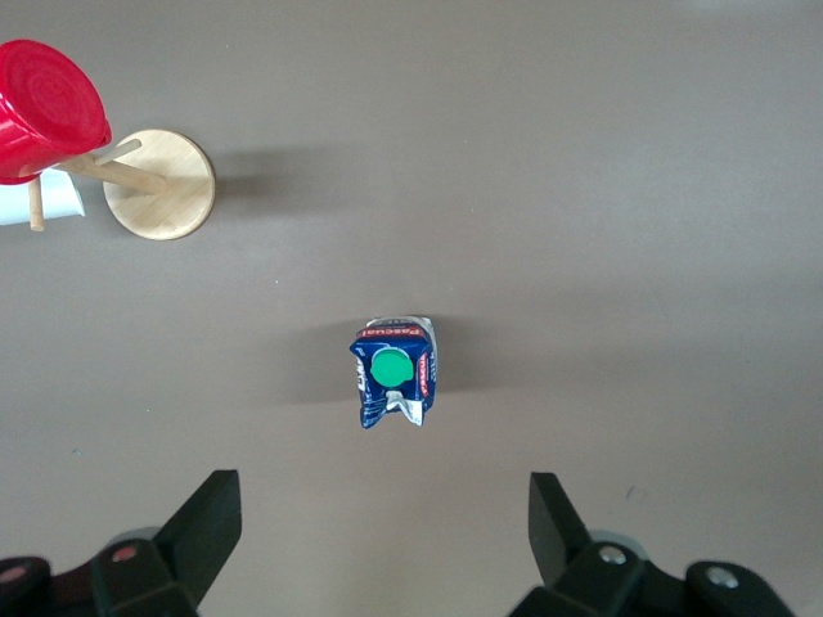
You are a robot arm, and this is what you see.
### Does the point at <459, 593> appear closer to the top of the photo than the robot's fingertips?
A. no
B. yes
A

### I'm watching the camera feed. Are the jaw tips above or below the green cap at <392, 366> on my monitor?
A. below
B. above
A

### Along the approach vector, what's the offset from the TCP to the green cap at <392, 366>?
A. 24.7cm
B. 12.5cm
A

